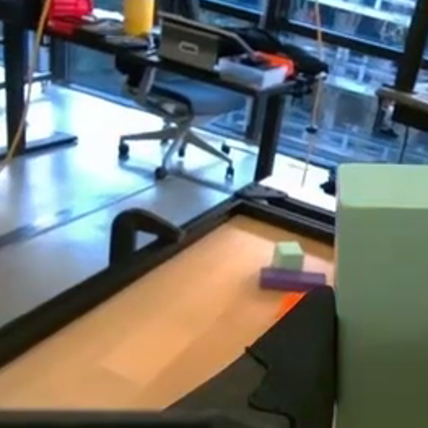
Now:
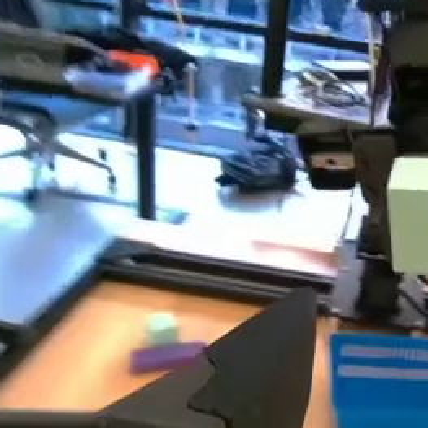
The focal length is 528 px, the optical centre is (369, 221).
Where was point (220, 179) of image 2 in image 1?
[326, 186]
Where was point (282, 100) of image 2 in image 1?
[413, 95]
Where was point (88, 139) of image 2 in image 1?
[215, 135]
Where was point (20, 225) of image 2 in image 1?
[147, 197]
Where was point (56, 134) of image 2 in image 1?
[190, 125]
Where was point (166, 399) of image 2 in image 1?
on the gripper
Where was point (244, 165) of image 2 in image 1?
hidden
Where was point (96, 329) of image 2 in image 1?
[232, 247]
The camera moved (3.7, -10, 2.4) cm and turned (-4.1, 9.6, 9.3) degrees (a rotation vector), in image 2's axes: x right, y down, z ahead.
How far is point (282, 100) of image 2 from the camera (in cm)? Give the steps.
Same point in image 1: (413, 95)
Lens distortion: small
Corrected for the turn = (413, 95) rotated by (4.1, -9.6, -9.3) degrees = (300, 56)
Shift in y = 56 - 100 = -44 px
Pixels from centre = 56 - 221 = -165 px
Depth = (focal length · move down - pixels from centre · move ahead) / shift = (528 · (-10) - (-165) · 2.4) / (-44) = (-5280 - (-396)) / (-44) = -4884 / (-44) = 111.0 cm
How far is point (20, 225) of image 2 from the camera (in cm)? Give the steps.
Same point in image 1: (147, 197)
Lens distortion: too large to triangulate
Estimated depth ≈ 238.9 cm
